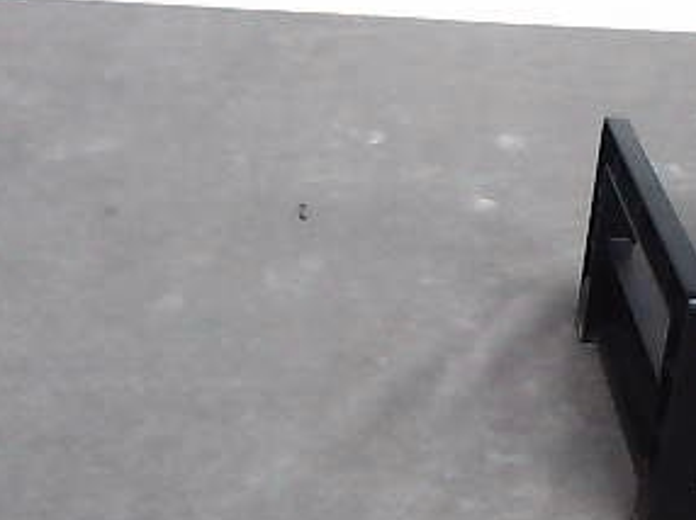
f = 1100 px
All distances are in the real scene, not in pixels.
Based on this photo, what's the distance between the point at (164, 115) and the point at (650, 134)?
around 24.2 cm
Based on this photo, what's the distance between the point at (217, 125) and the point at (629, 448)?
around 30.2 cm
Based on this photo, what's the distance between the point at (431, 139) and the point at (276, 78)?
around 11.3 cm
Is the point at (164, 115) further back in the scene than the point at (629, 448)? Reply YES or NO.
YES
